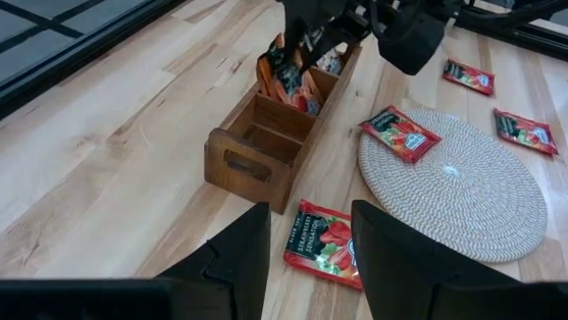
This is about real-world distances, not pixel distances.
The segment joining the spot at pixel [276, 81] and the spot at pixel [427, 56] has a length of 13.4 cm.
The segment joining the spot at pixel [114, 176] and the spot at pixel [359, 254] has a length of 25.6 cm.
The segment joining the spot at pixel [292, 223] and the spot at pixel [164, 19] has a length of 36.3 cm.
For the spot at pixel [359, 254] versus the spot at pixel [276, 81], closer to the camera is the spot at pixel [359, 254].
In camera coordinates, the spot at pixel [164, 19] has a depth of 47.2 cm.
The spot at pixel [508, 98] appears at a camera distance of 48.2 cm.
